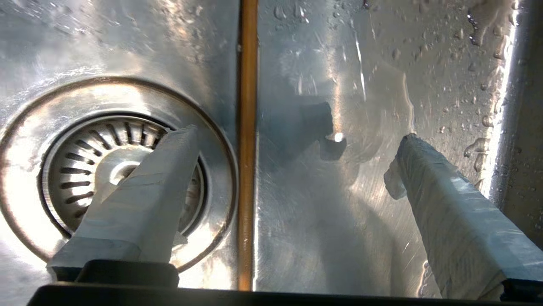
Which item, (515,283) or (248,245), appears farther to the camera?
(248,245)

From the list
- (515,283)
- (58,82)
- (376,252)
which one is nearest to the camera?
(515,283)

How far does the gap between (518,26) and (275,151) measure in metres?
0.17

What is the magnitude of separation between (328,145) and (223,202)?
0.245 ft

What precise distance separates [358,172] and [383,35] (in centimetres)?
8.5

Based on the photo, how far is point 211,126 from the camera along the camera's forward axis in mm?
159

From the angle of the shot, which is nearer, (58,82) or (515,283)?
(515,283)

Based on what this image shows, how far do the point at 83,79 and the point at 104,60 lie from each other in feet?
0.05

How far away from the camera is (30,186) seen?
144mm

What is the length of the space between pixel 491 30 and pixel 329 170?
13.2 cm

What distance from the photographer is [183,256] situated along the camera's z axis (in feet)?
0.55

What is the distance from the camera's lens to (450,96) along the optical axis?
17.3cm

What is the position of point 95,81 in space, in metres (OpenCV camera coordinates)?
(-0.093, -0.038, 0.142)

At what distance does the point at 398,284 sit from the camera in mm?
198

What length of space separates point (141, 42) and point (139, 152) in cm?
5.9

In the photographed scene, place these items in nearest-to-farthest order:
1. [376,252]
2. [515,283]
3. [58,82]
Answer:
1. [515,283]
2. [58,82]
3. [376,252]

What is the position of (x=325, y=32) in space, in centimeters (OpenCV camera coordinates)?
(3.1, -7.0, 15.7)

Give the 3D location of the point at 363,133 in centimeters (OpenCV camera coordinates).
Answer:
(5.8, -1.3, 17.6)

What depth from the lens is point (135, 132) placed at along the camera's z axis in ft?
0.50

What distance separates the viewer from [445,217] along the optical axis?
0.09 meters

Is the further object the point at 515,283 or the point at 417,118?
the point at 417,118

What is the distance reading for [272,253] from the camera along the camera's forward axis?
180 mm

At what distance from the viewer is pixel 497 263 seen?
0.07m
